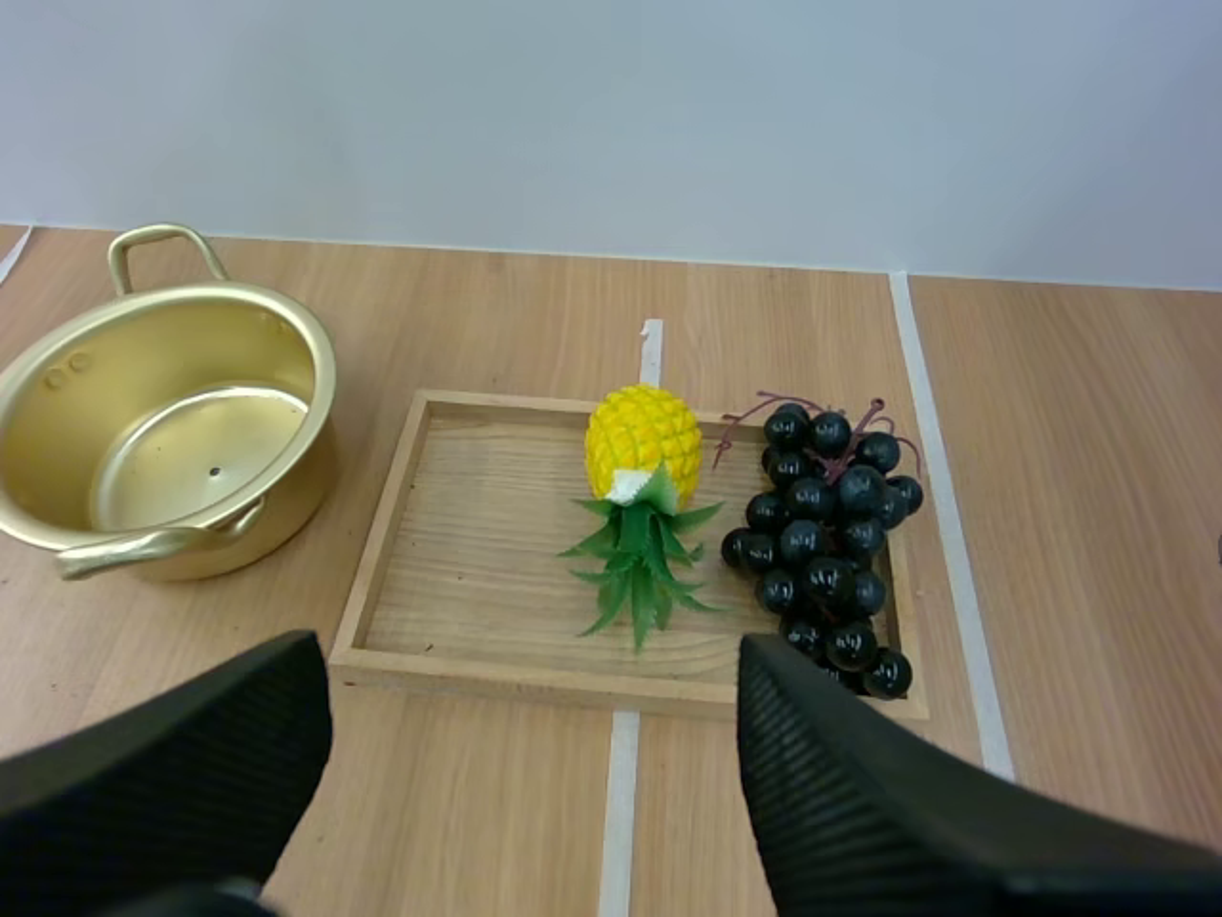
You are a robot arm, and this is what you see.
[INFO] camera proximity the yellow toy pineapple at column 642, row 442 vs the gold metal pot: The yellow toy pineapple.
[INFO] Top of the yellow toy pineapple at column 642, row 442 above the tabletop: 71 millimeters.
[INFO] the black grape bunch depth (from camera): 318 millimeters.
